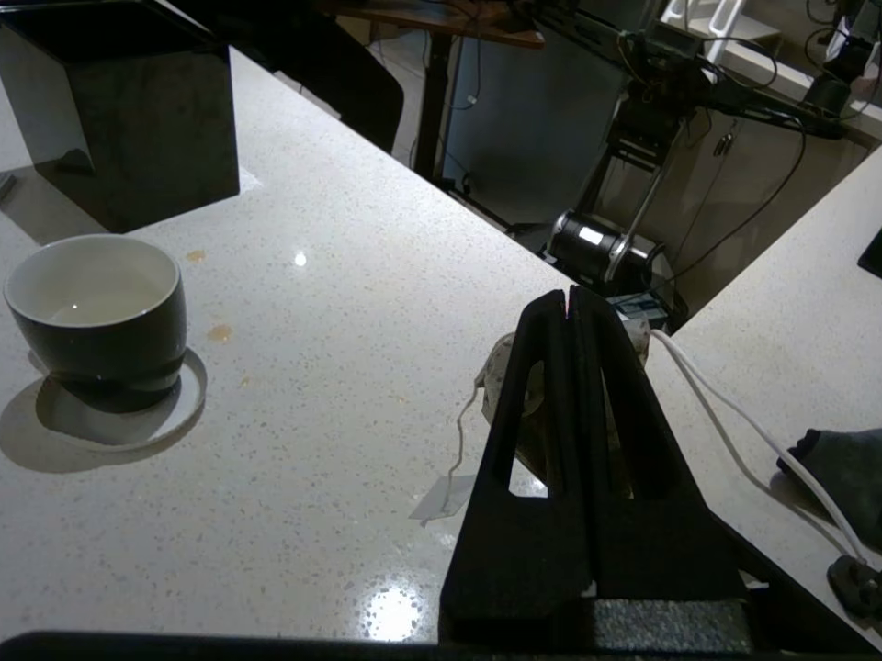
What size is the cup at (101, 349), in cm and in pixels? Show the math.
Real size ≈ 11.8 cm
Edge pixels: (85, 236), (111, 412)
Size in pixels = √((111 - 85)² + (412 - 236)²) = 178 px
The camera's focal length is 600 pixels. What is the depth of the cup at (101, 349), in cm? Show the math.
Distance = focal length × real size / size in pixels = 600 × 11.8 / 178 = 39.8 cm
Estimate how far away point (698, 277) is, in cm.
171.0
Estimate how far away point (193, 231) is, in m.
0.561
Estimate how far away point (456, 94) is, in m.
1.985
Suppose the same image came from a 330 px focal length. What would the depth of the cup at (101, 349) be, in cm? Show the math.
Distance = focal length × real size / size in pixels = 330 × 11.8 / 178 = 21.9 cm
